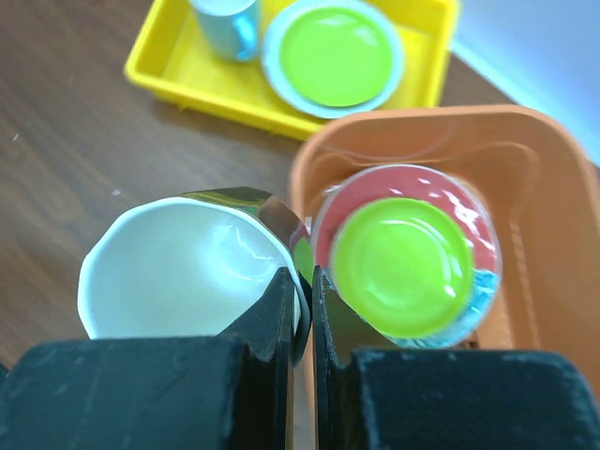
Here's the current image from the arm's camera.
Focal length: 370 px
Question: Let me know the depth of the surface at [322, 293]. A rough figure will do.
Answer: Roughly 110 millimeters from the viewpoint.

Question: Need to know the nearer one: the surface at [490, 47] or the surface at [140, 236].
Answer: Looks like the surface at [140, 236].

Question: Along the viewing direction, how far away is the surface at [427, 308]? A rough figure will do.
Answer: The surface at [427, 308] sits about 397 millimeters away.

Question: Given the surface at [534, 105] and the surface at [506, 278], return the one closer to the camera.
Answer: The surface at [506, 278] is nearer.

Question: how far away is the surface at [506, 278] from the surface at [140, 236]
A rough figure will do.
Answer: Approximately 433 millimeters.

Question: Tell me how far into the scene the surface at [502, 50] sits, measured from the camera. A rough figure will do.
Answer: Estimated at 523 millimeters.

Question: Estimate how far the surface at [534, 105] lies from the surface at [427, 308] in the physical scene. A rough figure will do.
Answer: Approximately 368 millimeters.

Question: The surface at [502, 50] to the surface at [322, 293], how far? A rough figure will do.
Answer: About 569 millimeters apart.

